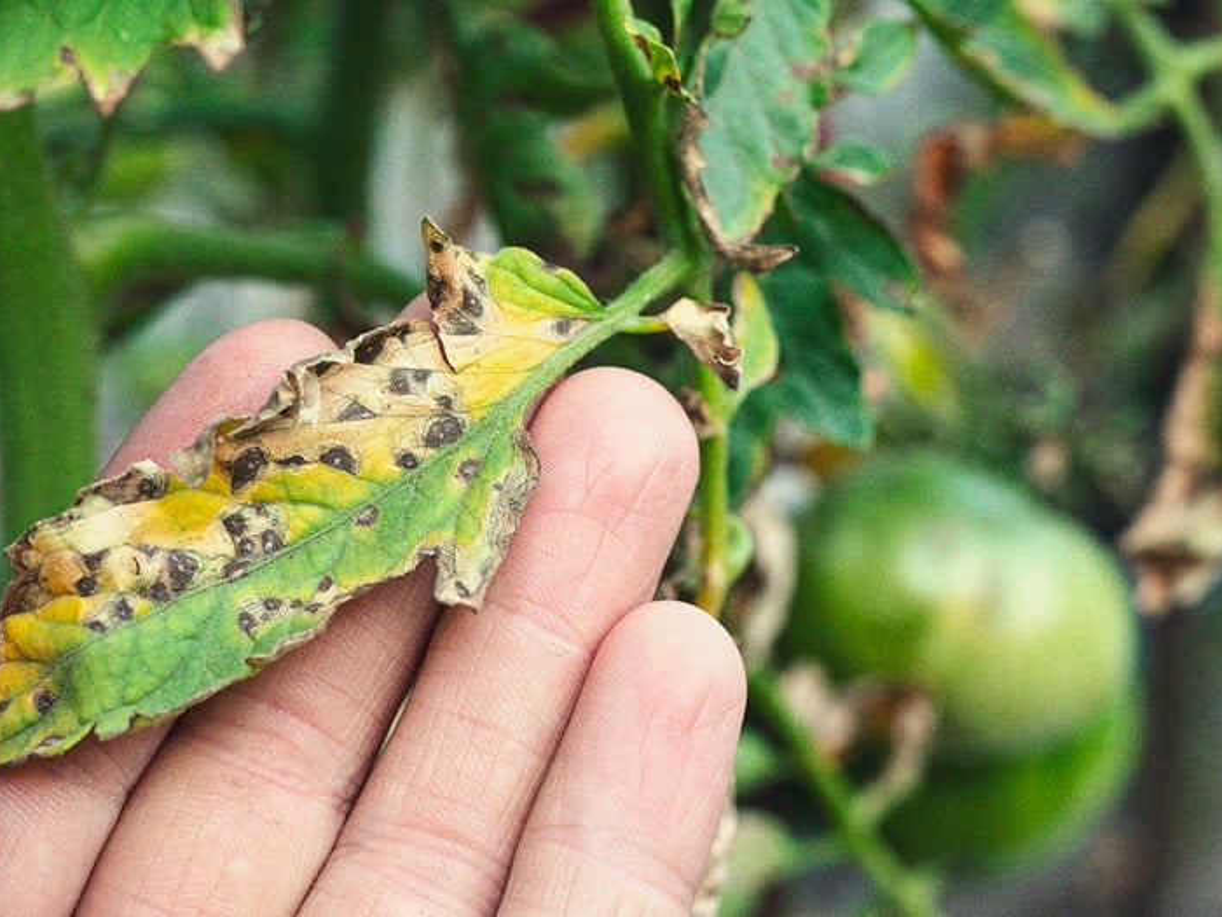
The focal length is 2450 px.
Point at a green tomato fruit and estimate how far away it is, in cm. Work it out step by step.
Location: (962, 605)
Edges: (805, 521), (1128, 687)
Size in pixels = √((1128 - 805)² + (687 - 521)²) = 363 px
Physical size ≈ 6.0 cm
Depth = focal length × physical size / size in pixels = 2450 × 6.0 / 363 = 40.5 cm
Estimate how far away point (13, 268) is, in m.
0.30
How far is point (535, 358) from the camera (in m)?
0.26
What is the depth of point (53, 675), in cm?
26.0
